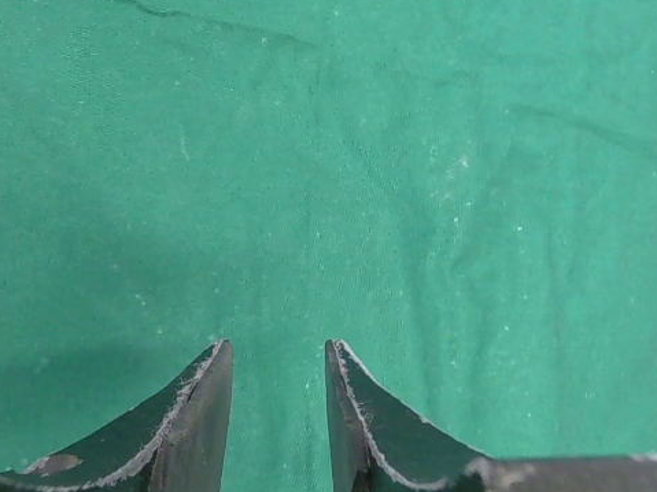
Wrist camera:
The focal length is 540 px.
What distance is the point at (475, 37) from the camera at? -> 0.294 m
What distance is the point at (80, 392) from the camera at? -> 0.186 m
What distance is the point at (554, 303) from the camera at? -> 0.336 m
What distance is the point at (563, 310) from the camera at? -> 0.341 m
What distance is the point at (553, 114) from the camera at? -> 0.334 m
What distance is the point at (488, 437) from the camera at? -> 0.303 m
